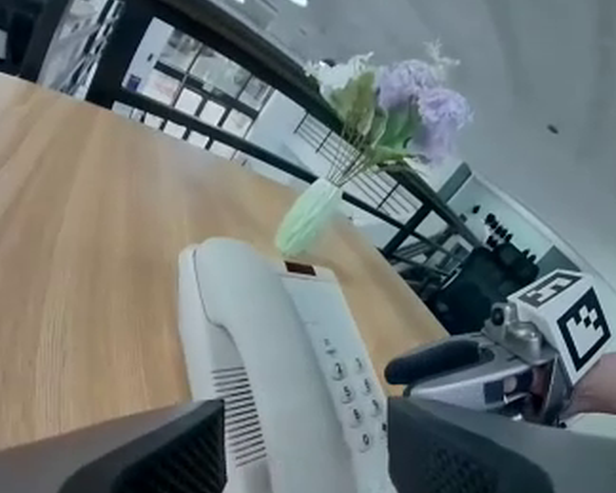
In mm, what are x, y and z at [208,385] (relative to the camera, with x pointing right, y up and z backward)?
(-53, -73, -137)

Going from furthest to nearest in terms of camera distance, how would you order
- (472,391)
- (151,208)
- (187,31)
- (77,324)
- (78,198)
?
(187,31) > (151,208) > (78,198) > (472,391) > (77,324)

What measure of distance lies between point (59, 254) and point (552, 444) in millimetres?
288

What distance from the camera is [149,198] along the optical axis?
325 millimetres

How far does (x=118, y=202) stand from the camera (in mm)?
282

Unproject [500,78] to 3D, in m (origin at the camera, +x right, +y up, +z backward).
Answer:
(3.000, 2.668, -3.691)

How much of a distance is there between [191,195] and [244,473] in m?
0.365

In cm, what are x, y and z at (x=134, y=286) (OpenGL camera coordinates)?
(-14.3, -3.2, -21.4)

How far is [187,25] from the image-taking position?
1.530 feet

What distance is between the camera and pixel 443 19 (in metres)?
3.503

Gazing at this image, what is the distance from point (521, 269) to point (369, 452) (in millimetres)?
2134

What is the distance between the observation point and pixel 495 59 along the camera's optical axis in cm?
347.8

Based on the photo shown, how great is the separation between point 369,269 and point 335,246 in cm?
9.7

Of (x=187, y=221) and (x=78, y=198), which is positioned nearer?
(x=78, y=198)

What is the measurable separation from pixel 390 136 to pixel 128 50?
1.733 ft

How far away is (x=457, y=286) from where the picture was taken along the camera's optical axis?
1.945 metres

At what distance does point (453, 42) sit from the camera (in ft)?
12.501

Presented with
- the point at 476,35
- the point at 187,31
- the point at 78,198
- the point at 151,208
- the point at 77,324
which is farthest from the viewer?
the point at 476,35

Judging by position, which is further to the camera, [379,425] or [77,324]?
[379,425]

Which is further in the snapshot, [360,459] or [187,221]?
[187,221]

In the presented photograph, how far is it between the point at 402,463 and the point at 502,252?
2243 mm

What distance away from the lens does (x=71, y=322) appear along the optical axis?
15.5 centimetres

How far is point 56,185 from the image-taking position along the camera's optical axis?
235 millimetres
